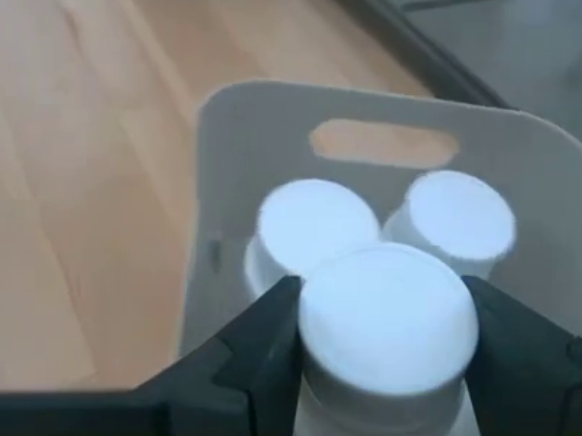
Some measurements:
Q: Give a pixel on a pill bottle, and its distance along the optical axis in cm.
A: column 386, row 322, 9.1cm
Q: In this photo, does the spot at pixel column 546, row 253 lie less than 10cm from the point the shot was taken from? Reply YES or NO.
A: NO
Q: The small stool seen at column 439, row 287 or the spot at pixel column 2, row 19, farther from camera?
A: I don't see any small stool in this image.
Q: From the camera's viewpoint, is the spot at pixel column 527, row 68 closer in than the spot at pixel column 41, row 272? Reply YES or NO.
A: NO
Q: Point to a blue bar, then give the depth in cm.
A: I can't see the blue bar here.
